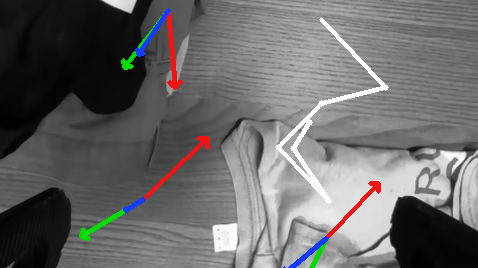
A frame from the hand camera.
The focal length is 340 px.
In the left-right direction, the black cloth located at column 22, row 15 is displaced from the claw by 4.1 inches to the left.
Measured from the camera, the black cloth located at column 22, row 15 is 6.6 inches away.
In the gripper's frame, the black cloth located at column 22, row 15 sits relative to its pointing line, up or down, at 1.2 inches up.
